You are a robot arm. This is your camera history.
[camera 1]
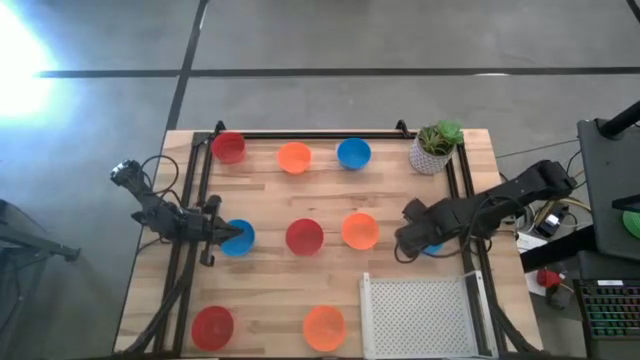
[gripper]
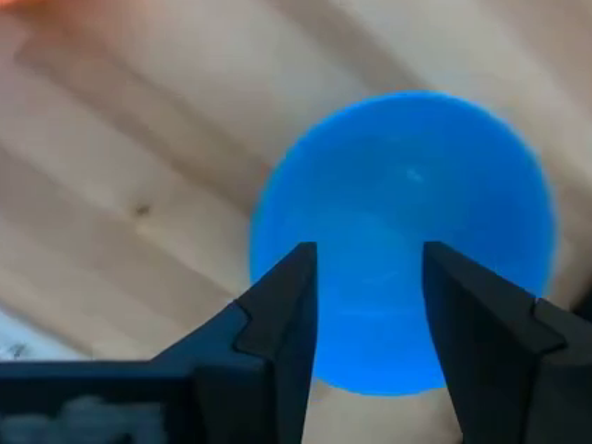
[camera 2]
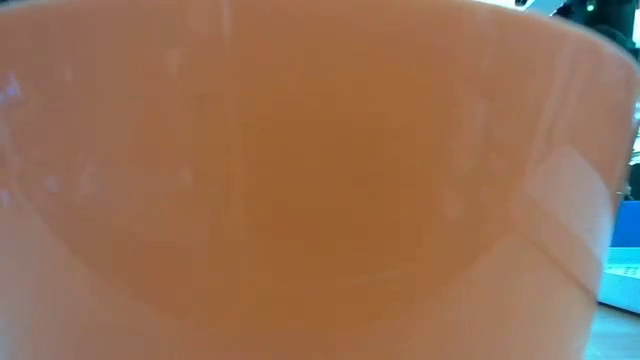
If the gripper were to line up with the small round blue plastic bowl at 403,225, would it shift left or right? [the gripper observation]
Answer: right
